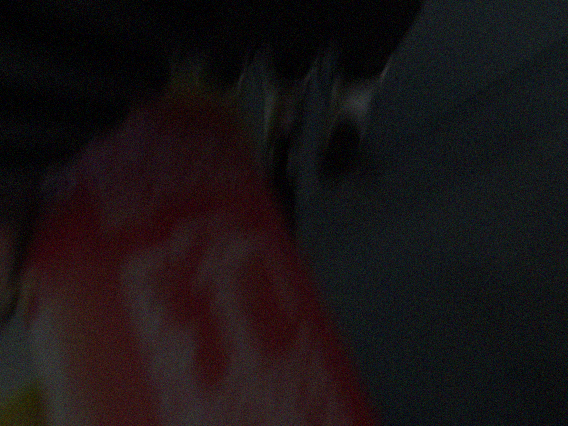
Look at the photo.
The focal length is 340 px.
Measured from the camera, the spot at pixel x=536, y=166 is 20.0 cm away.
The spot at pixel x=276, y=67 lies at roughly 12.1 cm from the camera.
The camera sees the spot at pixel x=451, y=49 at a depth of 20.8 cm.
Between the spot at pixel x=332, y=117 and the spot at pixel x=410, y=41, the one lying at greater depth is the spot at pixel x=410, y=41.
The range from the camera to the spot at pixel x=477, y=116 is 20.8 cm.
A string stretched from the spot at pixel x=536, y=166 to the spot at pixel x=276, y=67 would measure 16.4 cm.
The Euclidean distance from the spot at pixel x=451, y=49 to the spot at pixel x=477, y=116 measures 4.2 cm.
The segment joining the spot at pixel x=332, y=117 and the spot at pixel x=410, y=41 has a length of 12.9 cm.
